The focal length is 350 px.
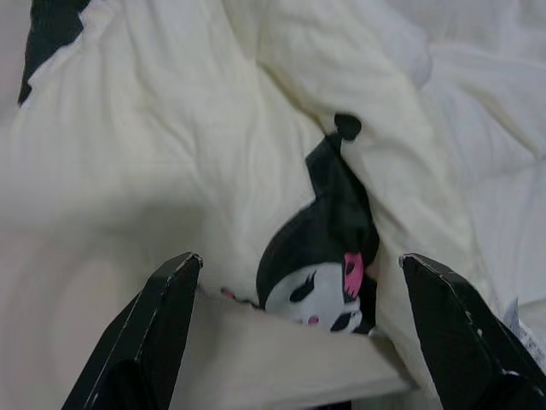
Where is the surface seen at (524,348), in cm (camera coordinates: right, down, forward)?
(5.0, 2.8, 6.8)

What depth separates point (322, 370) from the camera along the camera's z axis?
284 mm

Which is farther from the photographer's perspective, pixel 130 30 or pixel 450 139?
pixel 450 139

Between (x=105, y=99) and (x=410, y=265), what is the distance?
18.6cm

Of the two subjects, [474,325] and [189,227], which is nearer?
[474,325]

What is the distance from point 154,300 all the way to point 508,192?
0.396m

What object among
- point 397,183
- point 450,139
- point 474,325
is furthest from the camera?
point 450,139

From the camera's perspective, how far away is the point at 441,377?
3.30 inches

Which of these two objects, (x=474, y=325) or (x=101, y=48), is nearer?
(x=474, y=325)

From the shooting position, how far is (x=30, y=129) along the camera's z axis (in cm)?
20.7

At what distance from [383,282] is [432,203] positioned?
6.6cm

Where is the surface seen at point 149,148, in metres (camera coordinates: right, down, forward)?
(-0.071, -0.033, 0.199)

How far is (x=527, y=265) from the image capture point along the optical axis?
13.19 inches

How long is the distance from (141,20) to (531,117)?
1.246ft

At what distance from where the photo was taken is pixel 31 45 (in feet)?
0.856

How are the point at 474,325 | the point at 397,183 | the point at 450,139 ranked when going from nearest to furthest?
the point at 474,325, the point at 397,183, the point at 450,139

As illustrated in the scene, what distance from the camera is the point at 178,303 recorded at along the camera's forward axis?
9.1cm

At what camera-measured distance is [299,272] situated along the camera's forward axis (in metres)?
0.217

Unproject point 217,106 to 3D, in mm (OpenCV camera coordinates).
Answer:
(-33, -58, 202)

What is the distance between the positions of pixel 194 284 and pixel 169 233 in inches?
4.31

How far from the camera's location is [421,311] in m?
0.098

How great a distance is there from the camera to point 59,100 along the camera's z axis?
0.207 m

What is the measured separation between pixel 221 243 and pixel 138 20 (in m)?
0.144
